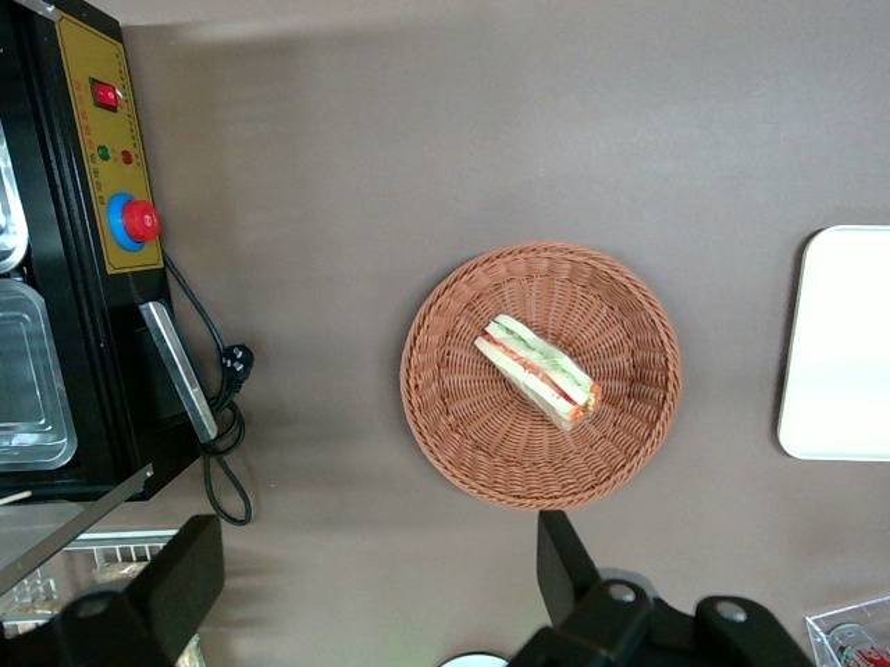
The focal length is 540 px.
- Estimate where the small triangular sandwich wedge is relative to the camera in 3D, returning x, y, z in centimetres with axes x right, y down, z forward.
= (8.8, 2.8, 52.7)
